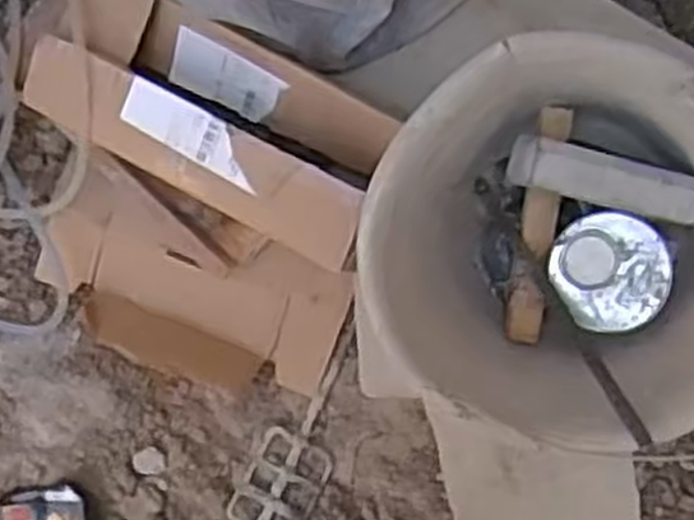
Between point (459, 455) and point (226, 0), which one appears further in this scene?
point (459, 455)

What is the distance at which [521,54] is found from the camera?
0.692 meters

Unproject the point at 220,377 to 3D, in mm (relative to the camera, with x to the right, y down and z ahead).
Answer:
(-123, 116, 1011)

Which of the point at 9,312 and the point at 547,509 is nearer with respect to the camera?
the point at 547,509

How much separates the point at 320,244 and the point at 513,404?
0.713 ft

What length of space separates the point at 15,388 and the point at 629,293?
2.052ft

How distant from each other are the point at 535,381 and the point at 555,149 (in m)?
0.220

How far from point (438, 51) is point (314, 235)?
221 millimetres

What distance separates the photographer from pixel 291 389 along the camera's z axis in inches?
39.09

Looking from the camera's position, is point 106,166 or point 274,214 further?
point 106,166

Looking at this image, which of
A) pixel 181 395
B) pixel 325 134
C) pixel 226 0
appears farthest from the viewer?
pixel 181 395

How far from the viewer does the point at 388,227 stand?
73.2 cm

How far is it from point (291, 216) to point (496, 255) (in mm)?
183

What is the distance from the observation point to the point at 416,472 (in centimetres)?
97.4

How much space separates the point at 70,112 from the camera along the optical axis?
87.2cm

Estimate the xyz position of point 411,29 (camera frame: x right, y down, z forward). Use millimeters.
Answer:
(60, -210, 919)

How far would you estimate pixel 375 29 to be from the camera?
2.904 ft

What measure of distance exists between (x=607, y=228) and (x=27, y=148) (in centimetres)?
56.2

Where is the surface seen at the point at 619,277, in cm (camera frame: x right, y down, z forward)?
(22.0, 1.4, 80.0)

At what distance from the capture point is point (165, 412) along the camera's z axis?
40.75 inches

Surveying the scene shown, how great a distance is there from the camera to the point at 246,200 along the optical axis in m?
0.844

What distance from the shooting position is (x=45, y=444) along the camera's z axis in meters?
1.053

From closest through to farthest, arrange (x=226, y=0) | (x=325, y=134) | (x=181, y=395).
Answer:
(x=226, y=0)
(x=325, y=134)
(x=181, y=395)
